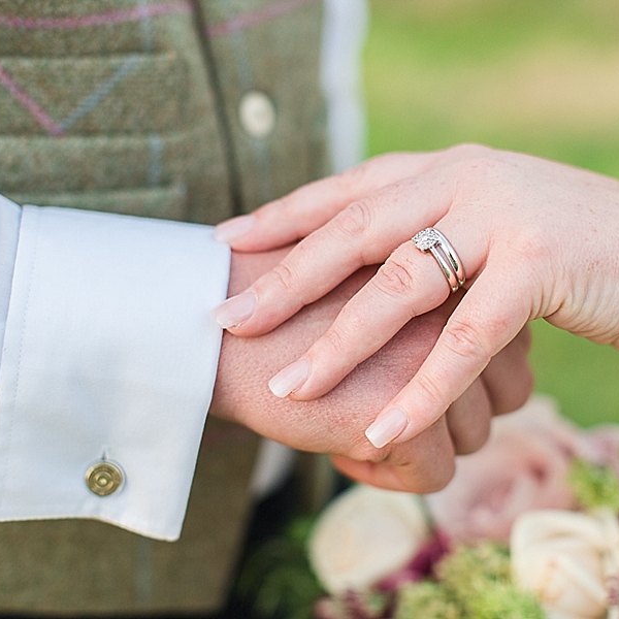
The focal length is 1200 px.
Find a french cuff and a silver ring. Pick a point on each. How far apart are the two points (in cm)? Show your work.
French cuff: at (106, 370), depth ~ 37.7 cm
Silver ring: at (442, 255), depth ~ 37.2 cm
Difference in the image plane ~ 11.0 cm
Depth difference = 37.7 - 37.2 = 0.5 cm
Total distance = sqrt(difference in the image plane**2 + depth difference**2) = sqrt(11.0**2 + 0.5**2) = 11.0 cm
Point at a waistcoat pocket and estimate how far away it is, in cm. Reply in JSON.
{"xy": [34, 95], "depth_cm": 42.3}
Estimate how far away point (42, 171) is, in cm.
43.1
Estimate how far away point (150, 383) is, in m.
0.379
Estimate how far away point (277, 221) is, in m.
0.411
